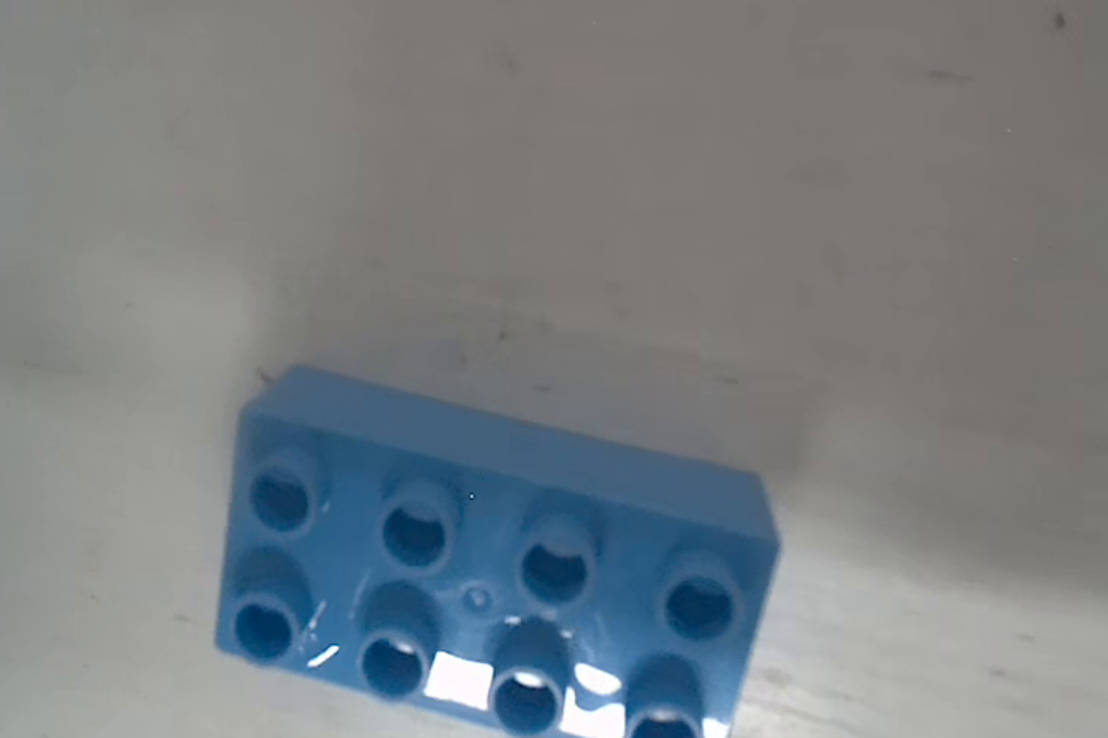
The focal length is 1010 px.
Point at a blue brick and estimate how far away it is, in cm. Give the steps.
Pixel: (487, 569)
Edge pixels: (233, 500), (753, 635)
Apparent size = √((753 - 233)² + (635 - 500)²) = 537 px
True size ≈ 5.8 cm
Distance from the camera = focal length · true size / apparent size = 1010 · 5.8 / 537 = 10.9 cm
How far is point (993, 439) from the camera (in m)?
0.122
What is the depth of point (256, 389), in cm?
13.7
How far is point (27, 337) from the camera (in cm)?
14.2
